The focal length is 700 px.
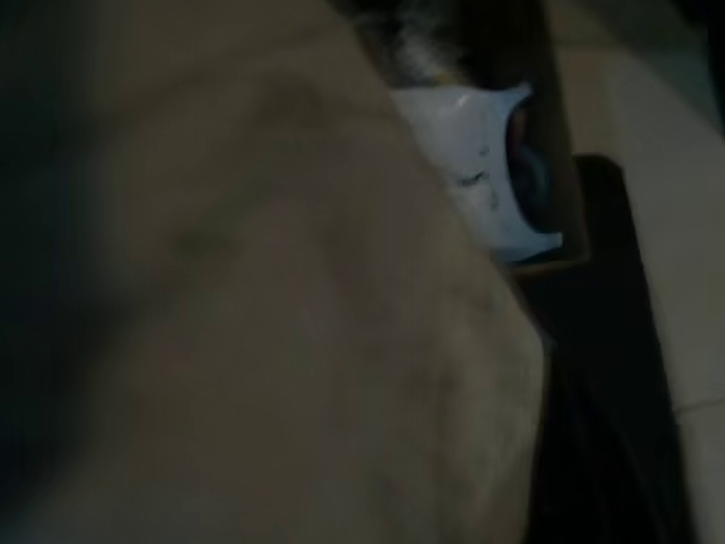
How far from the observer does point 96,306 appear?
0.225 feet

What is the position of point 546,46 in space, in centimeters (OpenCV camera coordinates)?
(19.6, -23.9, 71.4)

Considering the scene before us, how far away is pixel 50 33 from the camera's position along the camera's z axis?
3.03 inches

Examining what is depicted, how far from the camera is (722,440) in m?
0.886

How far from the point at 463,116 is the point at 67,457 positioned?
703mm

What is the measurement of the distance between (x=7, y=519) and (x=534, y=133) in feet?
2.333

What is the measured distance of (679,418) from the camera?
0.872 meters

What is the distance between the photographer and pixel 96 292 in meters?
0.069

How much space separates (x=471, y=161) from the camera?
734 mm

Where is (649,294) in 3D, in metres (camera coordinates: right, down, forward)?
(0.375, 0.029, 0.890)

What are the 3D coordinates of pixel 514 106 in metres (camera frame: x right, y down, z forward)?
(0.163, -0.177, 0.725)

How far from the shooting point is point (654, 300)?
89.0 centimetres

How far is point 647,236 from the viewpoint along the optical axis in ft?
2.966

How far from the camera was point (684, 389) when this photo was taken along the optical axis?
0.882 meters
